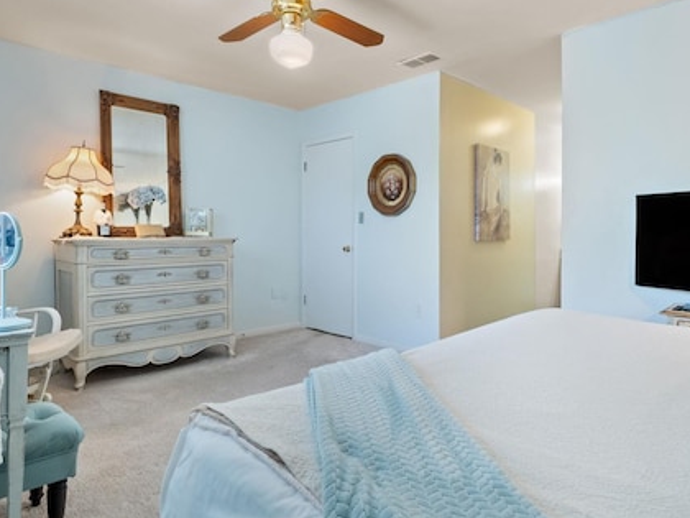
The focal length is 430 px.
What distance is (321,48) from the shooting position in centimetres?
319

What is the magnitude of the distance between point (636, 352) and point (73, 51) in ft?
13.6

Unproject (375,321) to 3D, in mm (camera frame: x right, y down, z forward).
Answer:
(322, 596, 4247)

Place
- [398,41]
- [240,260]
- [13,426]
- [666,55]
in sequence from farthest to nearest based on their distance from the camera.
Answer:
[240,260] > [398,41] > [666,55] > [13,426]

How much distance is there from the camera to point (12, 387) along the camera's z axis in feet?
4.76

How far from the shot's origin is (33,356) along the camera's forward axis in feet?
8.28

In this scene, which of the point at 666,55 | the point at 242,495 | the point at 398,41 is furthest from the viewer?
the point at 398,41

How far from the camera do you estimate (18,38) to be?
10.8ft

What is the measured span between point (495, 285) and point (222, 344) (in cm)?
271

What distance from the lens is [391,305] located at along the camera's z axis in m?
4.10

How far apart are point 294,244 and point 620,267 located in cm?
328

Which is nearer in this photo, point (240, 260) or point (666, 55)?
point (666, 55)

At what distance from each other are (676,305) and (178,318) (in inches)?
139

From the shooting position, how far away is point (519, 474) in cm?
77

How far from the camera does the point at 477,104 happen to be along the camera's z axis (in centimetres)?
403

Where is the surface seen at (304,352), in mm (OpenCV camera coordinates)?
(-331, 823, 3968)

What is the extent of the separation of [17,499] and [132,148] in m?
3.01

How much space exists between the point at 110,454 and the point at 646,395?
233 cm

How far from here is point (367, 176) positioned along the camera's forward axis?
427cm

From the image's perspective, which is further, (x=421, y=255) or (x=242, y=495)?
(x=421, y=255)

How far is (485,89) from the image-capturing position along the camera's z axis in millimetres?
4050

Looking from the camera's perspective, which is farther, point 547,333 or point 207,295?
point 207,295

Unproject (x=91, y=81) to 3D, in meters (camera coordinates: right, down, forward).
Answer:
(-2.02, -1.45, 3.68)
